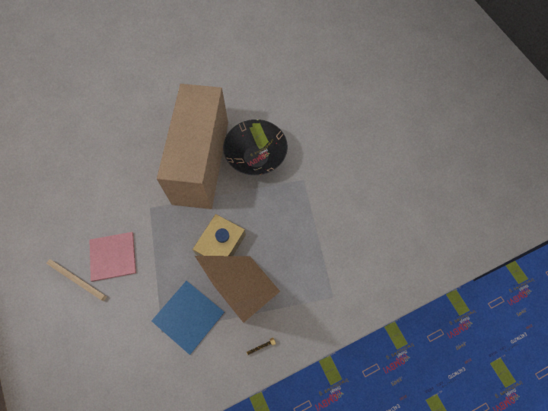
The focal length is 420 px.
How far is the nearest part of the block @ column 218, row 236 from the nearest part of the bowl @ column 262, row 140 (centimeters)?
9
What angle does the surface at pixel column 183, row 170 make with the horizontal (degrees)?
0
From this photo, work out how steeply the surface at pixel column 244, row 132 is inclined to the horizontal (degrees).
46
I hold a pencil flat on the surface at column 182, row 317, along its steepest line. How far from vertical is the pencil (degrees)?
90
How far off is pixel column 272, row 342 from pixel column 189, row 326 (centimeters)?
15
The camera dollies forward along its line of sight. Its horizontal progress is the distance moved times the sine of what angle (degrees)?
23
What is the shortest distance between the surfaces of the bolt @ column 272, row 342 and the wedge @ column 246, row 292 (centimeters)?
4
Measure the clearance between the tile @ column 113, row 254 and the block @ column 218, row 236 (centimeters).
11
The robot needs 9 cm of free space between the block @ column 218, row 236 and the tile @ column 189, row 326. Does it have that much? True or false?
false
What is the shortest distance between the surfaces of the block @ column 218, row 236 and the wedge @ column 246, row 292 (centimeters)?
1
